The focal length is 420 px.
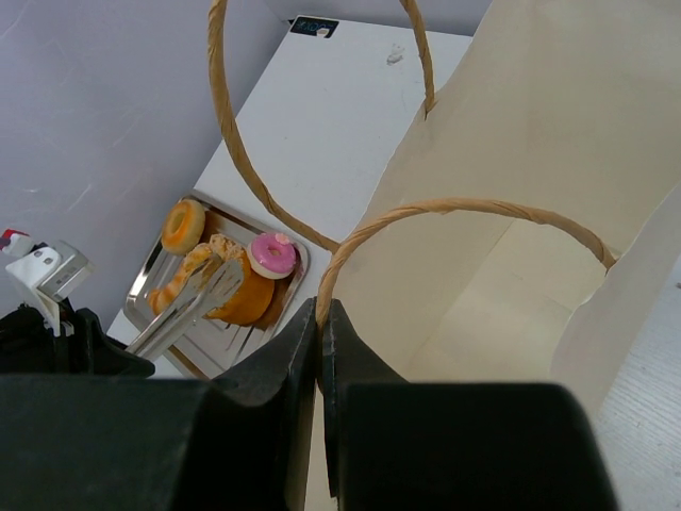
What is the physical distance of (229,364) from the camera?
604mm

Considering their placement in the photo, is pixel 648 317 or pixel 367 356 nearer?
pixel 367 356

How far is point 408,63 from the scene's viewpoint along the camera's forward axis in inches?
23.99

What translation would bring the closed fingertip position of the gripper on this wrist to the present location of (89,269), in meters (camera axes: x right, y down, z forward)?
(-0.216, -0.009, 0.216)

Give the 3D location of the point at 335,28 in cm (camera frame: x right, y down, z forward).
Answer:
(-0.9, -40.2, 71.3)

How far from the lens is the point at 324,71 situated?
0.694 metres

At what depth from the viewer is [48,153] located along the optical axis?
0.627m

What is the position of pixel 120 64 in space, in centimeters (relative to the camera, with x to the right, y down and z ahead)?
(-34.6, -31.0, 64.8)

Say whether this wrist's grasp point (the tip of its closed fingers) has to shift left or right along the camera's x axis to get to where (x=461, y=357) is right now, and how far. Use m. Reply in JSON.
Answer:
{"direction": "right", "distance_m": 0.135}

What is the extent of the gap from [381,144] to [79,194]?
1.639ft

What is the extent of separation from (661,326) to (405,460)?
44.4cm

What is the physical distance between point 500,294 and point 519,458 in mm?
444

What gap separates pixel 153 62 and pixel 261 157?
23.2cm

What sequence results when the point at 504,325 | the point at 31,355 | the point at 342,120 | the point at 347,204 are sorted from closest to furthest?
the point at 31,355
the point at 504,325
the point at 347,204
the point at 342,120

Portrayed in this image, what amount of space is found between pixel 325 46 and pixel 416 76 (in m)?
0.208

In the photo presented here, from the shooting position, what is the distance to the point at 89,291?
756 mm

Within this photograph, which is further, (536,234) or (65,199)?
(65,199)

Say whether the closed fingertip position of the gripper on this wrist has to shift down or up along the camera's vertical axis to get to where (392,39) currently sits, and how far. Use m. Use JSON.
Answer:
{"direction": "up", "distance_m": 0.359}

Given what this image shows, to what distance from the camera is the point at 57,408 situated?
1.31 inches

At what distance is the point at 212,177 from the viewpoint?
75.8cm

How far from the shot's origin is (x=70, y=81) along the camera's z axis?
611 mm

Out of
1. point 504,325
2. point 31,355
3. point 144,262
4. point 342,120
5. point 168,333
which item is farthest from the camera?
point 144,262

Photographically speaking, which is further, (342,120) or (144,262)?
(144,262)

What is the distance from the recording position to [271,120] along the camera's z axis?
72.3cm

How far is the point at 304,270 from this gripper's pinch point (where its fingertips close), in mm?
433

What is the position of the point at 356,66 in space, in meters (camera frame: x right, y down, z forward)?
(0.026, -0.310, 0.659)

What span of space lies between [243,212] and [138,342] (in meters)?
0.281
